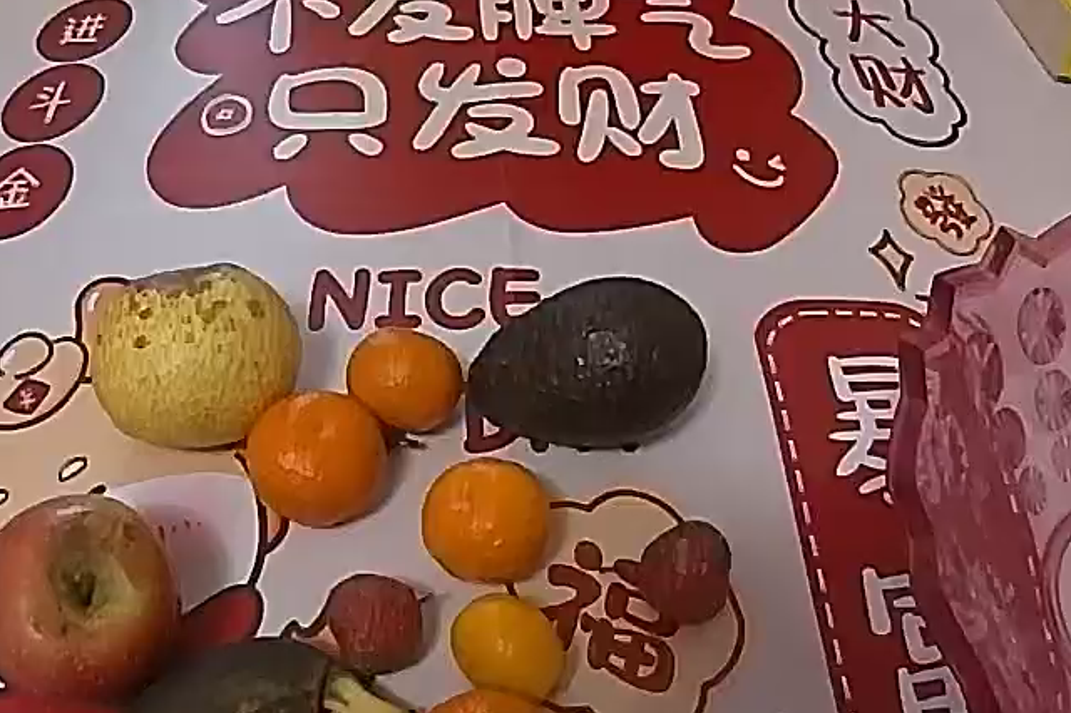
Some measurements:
**If things can only be pushed rightward in the camera's view, which of the orange at <318, 456> or the apple at <76, 576> should be pushed to widen the gap between them?**
the orange

**If the apple at <76, 576> were pushed sideways until it fit snugly against the orange at <318, 456>, which way would it travel in the photo, right or left?**
right

